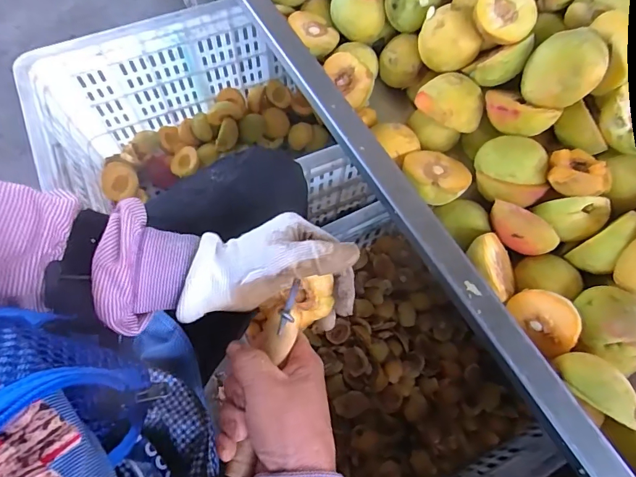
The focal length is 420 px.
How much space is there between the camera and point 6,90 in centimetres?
108.2

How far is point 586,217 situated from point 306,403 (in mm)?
282

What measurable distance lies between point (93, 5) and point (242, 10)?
25.09 inches

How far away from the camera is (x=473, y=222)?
0.382m

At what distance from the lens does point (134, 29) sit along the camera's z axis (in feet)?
2.235

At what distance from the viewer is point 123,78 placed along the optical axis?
0.752 m

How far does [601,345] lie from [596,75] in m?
0.218

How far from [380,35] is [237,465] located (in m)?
0.445

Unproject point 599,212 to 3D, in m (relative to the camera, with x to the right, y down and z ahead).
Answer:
(0.241, -0.022, 0.361)

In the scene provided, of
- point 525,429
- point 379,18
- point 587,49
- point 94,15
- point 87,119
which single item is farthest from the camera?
point 94,15

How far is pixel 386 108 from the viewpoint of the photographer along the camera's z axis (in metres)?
0.494

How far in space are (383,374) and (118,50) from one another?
2.166 ft

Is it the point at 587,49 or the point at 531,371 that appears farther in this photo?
the point at 587,49

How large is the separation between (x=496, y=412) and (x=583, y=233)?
315 mm

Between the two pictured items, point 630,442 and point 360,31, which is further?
point 360,31

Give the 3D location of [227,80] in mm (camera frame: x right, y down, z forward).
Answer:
(-182, -318, 851)

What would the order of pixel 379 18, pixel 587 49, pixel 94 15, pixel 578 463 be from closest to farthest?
pixel 578 463 → pixel 587 49 → pixel 379 18 → pixel 94 15

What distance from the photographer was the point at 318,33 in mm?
468

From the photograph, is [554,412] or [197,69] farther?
[197,69]

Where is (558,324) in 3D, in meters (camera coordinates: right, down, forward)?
(0.190, 0.068, 0.333)

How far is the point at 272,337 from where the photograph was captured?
29.4cm

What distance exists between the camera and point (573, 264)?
364 millimetres

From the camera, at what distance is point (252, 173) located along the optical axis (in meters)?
0.352
